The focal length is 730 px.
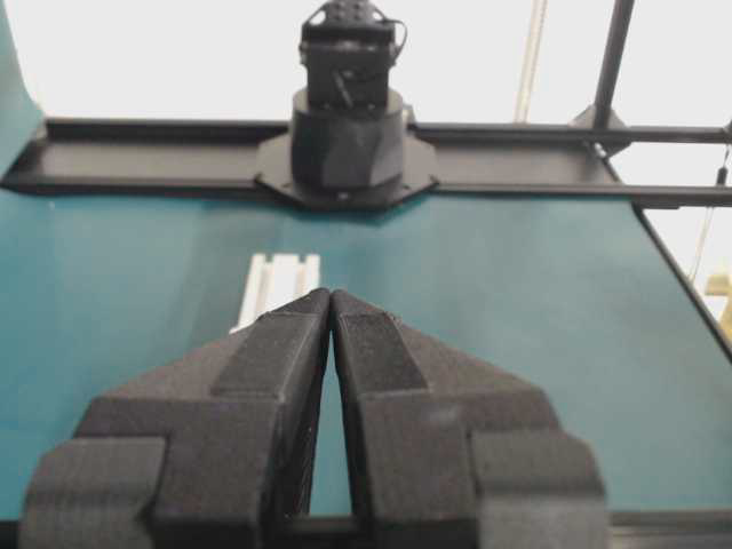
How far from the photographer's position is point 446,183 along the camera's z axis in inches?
32.67

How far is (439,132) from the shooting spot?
0.963 meters

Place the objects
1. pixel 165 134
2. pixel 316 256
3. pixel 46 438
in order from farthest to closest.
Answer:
pixel 165 134 → pixel 316 256 → pixel 46 438

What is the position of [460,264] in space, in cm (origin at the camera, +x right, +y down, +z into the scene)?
(10.2, -0.4, 69.0)

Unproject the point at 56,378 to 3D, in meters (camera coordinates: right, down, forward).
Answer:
(-0.221, 0.081, 0.542)

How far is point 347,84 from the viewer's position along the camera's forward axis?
740mm

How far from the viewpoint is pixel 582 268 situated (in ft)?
2.255

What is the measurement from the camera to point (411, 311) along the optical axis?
2.038ft

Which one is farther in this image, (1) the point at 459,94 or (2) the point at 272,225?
(1) the point at 459,94

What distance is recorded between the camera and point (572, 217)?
0.776 metres

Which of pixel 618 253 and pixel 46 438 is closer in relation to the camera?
pixel 46 438

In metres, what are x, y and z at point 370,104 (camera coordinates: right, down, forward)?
(0.018, -0.172, 0.757)

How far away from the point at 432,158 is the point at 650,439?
1.514ft

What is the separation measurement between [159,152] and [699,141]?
27.88 inches

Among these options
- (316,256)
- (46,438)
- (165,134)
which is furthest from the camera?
(165,134)

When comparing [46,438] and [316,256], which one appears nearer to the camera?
[46,438]

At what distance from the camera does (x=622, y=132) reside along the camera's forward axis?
0.961m

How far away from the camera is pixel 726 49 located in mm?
1226

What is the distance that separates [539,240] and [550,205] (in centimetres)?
8.4

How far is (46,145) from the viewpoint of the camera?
92.4cm

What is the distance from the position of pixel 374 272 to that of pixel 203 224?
0.195 metres

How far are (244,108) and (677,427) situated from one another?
3.017 ft

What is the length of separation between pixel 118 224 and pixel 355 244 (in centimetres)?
24.4
